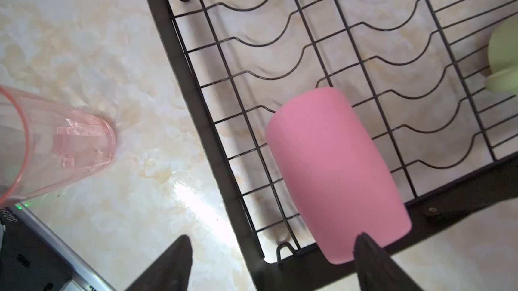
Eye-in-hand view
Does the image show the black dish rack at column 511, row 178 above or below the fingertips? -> The black dish rack at column 511, row 178 appears above the fingertips in the image.
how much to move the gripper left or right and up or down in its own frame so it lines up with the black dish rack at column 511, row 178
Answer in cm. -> To center the black dish rack at column 511, row 178 on the tool axis, the gripper moves 21.2 cm right and 2.6 cm down.
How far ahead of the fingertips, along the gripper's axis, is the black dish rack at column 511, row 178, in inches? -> 3.0 in forward.
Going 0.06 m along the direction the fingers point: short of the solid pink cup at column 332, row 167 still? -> No
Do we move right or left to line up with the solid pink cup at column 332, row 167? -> I'd say right.
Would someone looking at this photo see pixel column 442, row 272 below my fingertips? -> Yes.
